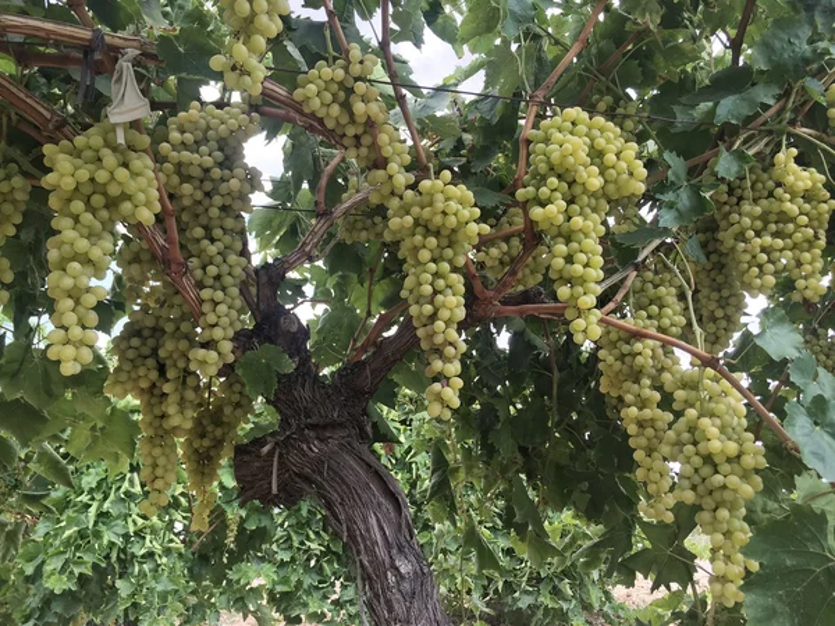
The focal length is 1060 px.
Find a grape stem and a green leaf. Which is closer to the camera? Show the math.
Grape stem: pixel (713, 366), depth ~ 111.8 cm
Green leaf: pixel (667, 551), depth ~ 150.0 cm
Depths: 111.8 < 150.0
Answer: grape stem
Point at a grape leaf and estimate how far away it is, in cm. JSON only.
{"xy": [745, 103], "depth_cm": 126.3}
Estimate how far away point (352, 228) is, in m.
1.449
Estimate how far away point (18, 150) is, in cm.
117.1
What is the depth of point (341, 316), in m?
1.662
